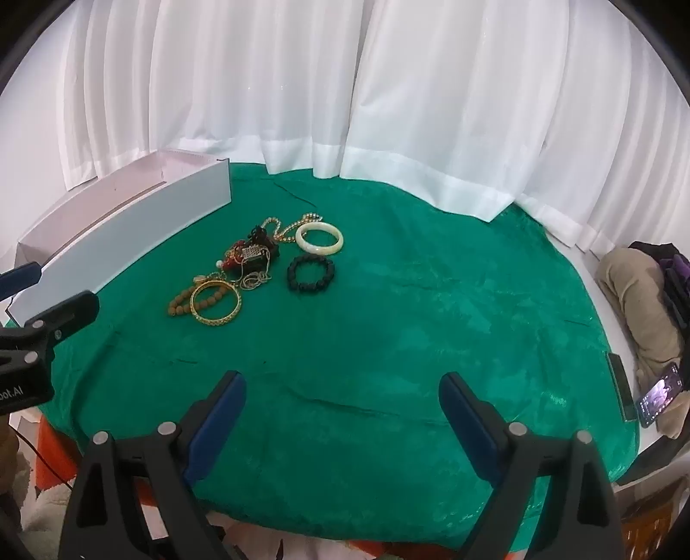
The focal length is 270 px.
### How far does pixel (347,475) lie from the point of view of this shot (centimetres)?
Approximately 19.1 cm

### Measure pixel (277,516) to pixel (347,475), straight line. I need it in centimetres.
Approximately 7.3 cm

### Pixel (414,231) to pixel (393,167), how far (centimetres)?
Approximately 23.1 cm

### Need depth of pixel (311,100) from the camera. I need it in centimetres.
Approximately 51.1 cm

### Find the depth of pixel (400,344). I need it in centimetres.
Approximately 29.6 cm

